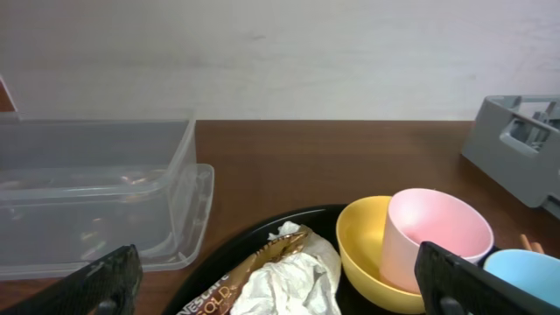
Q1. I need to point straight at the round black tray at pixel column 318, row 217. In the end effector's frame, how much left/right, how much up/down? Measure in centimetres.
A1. right 4.5 centimetres, then down 14.0 centimetres

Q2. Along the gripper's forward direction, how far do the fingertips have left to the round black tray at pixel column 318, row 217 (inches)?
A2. approximately 8.0 inches

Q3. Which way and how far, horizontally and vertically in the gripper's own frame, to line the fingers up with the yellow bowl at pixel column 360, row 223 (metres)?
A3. right 0.086 metres, then down 0.125 metres

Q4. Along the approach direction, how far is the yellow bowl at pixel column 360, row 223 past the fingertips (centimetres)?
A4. approximately 17.2 centimetres

